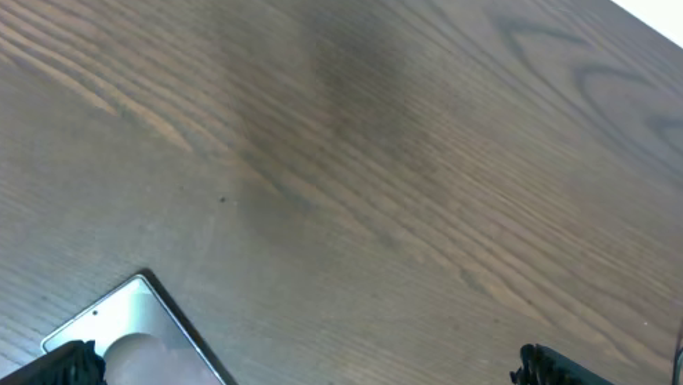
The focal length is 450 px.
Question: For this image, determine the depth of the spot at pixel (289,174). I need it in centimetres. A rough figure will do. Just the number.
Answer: 36

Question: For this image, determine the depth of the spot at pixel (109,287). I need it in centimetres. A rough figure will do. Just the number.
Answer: 30

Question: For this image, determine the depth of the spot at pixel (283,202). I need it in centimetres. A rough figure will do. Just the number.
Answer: 35

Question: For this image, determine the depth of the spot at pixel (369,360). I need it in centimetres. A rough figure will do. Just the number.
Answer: 35

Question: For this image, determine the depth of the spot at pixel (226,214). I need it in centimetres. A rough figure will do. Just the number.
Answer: 34

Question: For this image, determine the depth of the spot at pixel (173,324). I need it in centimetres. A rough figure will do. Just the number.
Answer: 31

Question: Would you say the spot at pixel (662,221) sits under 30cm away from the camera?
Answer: no

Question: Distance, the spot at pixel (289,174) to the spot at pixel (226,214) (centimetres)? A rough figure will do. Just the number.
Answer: 6

